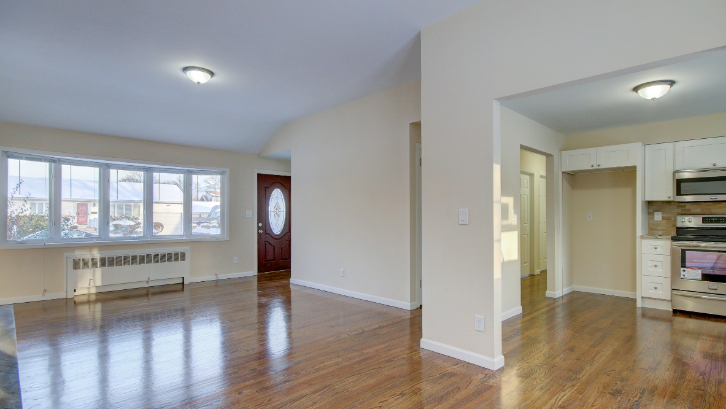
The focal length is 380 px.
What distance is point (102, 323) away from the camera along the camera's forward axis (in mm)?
4127

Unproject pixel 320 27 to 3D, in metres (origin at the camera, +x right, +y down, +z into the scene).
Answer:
(-0.36, -1.50, 3.28)

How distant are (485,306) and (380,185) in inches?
96.5

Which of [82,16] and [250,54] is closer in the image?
[82,16]

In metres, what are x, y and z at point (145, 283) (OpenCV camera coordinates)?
(-3.51, 1.28, 6.24)

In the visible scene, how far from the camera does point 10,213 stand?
5.19m

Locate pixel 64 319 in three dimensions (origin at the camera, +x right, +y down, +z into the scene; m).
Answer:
(-3.34, 1.28, 4.35)

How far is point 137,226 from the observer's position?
6.33 m

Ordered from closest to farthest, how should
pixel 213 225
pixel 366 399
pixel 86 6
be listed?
pixel 366 399 < pixel 86 6 < pixel 213 225

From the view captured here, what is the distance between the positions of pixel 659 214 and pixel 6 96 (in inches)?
324

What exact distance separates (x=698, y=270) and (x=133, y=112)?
7.37m

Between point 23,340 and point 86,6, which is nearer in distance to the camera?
point 86,6

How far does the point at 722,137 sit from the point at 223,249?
24.3ft

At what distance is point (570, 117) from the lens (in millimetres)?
4708

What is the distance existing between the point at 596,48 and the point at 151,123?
566cm

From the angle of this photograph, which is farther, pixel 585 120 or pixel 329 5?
pixel 585 120

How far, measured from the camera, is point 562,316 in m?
4.26

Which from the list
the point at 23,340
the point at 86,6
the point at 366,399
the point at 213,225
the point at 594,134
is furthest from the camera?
the point at 213,225

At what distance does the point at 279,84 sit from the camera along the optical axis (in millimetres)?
4635

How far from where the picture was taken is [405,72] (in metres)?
4.26

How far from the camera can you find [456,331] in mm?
3065

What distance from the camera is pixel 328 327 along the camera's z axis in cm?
393

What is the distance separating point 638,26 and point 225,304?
16.2 ft
